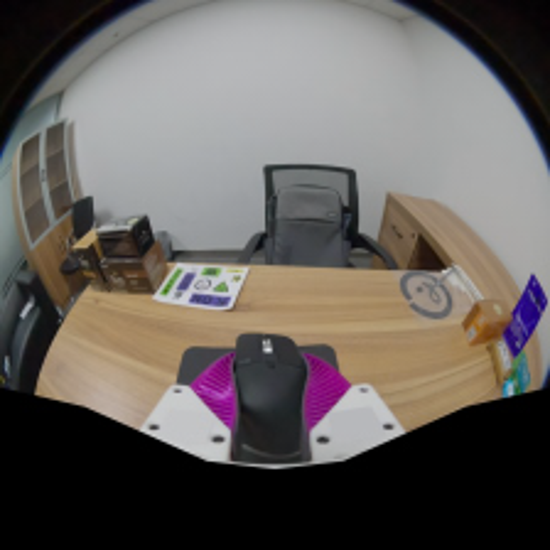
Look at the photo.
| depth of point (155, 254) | 44 centimeters |
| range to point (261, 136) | 122 centimeters |
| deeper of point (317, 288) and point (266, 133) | Point (266, 133) |
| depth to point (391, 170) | 126 centimeters |
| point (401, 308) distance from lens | 40 centimeters |
